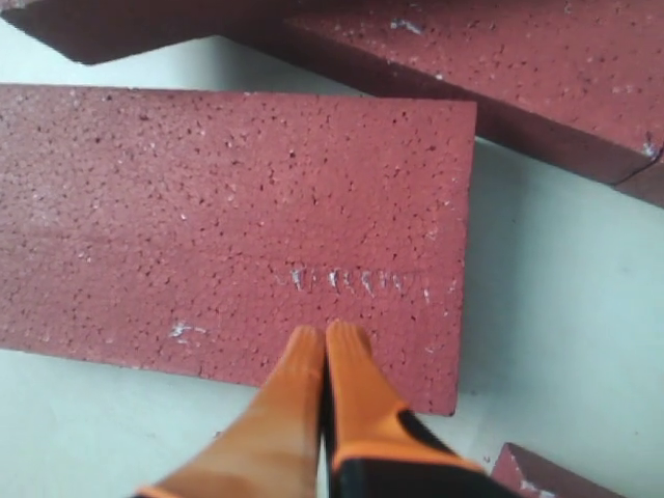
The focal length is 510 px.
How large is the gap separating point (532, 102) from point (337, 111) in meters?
0.074

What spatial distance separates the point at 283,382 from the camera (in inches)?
3.50

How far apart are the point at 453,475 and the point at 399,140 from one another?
0.496 ft

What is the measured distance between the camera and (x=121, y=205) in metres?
0.216

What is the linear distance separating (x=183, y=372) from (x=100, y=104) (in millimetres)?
120

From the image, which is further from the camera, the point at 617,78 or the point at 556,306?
the point at 556,306

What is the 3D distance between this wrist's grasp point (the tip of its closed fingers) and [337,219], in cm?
8.8

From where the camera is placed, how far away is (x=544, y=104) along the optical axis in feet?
0.626

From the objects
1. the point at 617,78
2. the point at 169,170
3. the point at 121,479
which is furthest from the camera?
the point at 121,479

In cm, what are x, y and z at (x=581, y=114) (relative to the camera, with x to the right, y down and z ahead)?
(9.1, -4.2, 18.8)

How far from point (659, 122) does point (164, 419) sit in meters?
0.251

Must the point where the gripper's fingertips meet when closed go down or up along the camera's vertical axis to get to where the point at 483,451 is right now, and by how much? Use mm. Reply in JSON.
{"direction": "down", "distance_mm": 67}

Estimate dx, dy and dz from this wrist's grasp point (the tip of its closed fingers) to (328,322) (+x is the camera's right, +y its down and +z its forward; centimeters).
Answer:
(-0.1, 0.4, 7.7)

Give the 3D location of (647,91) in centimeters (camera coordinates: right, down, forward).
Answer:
(11.3, -4.9, 18.5)

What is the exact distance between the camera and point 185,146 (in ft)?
0.698

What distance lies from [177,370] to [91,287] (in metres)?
0.052

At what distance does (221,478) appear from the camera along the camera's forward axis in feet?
0.201

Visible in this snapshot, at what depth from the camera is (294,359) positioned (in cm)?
9.7

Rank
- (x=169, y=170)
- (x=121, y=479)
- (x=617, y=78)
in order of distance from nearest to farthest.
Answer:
(x=617, y=78)
(x=169, y=170)
(x=121, y=479)

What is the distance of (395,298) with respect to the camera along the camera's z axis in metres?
0.194

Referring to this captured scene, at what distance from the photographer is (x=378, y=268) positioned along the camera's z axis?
0.196 metres

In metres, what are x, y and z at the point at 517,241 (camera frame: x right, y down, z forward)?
(0.085, 0.006, 0.235)

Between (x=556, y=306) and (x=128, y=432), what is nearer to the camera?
(x=556, y=306)

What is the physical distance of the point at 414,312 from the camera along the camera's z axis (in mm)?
192

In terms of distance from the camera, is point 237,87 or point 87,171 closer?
point 87,171

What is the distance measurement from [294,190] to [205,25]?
0.077 meters

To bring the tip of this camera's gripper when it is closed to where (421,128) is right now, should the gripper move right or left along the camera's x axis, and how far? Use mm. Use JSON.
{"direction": "right", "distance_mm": 36}
